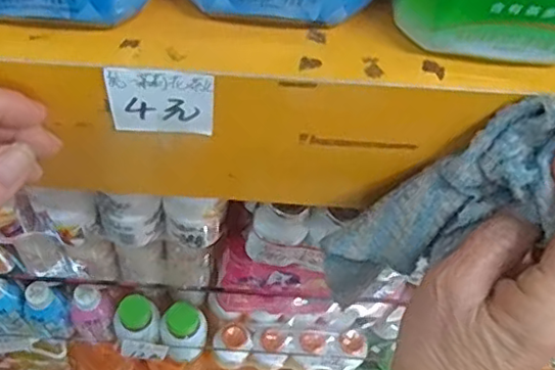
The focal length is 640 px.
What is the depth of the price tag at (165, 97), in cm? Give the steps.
Endpoints: (106, 99), (214, 104)
True span ≈ 4.9 cm
Span in the image = sqrt((214 - 106)^2 + (104 - 99)^2) = 108 px
Depth = focal length * true span / span in the image = 640 * 4.9 / 108 = 29.0 cm
